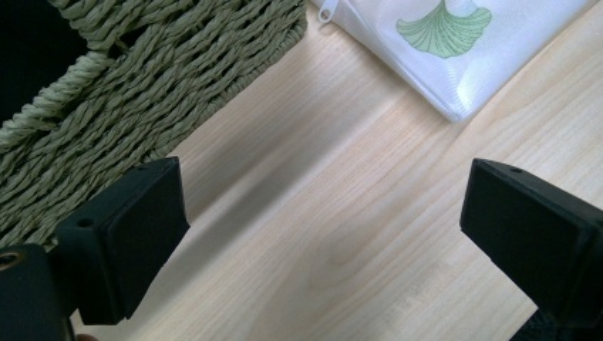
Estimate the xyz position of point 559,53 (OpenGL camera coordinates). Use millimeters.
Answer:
(136, 62, -162)

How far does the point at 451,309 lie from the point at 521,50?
138mm

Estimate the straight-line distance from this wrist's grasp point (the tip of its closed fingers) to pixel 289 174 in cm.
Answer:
4.7

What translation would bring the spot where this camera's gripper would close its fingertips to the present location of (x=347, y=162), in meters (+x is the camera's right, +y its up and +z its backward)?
(0.013, 0.006, -0.043)

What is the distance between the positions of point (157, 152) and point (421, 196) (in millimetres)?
132

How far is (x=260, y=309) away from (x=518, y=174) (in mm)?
115

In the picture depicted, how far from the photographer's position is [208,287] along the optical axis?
144mm

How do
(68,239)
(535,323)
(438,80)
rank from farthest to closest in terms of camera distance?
(438,80) → (535,323) → (68,239)

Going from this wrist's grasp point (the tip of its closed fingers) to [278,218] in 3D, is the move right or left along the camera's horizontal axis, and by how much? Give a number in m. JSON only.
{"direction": "left", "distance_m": 0.021}

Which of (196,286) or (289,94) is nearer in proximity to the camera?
(196,286)

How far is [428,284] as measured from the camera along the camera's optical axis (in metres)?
0.139

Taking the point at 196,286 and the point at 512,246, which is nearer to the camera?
the point at 512,246

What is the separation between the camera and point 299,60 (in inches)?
6.70

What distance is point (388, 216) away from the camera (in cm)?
14.7

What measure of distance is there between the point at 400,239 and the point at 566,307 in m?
0.080

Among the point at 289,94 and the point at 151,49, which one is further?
the point at 289,94

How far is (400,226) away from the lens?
14.6cm

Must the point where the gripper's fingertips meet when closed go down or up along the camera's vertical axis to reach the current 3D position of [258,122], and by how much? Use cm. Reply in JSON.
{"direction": "up", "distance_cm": 2.7}

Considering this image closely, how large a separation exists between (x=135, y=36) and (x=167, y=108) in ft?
0.125

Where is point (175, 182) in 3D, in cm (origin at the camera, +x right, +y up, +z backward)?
(-3.7, -0.3, -9.0)

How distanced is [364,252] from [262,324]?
5.7 centimetres

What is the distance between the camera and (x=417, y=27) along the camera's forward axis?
0.554 ft

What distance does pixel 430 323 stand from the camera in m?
0.135

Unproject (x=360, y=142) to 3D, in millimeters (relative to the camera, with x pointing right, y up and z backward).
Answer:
(30, 14, -157)

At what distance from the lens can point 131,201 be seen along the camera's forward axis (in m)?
0.071

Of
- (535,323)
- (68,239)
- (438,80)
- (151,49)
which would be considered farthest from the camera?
(438,80)

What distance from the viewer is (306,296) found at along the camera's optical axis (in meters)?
0.141
